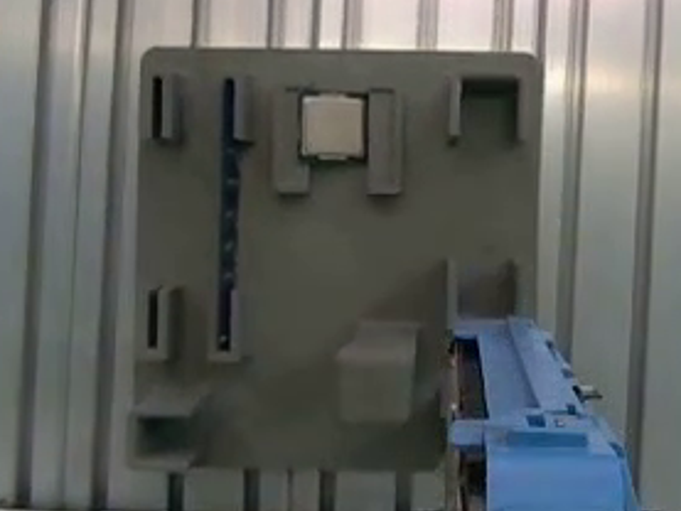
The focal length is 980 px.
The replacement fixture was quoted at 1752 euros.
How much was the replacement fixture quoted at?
1752 euros

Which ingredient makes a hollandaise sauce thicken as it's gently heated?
Egg yolks

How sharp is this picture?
It's rather soft and blurry, with little fine detail.

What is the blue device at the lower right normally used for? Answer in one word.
Gripping

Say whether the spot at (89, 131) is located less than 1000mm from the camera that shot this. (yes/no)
yes

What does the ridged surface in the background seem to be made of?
It looks like it's made of silvery metal, possibly aluminium.

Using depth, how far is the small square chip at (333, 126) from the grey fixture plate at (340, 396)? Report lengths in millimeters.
around 171mm

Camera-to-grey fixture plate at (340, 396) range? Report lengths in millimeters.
around 375mm

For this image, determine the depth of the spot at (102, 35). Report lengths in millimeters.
around 528mm

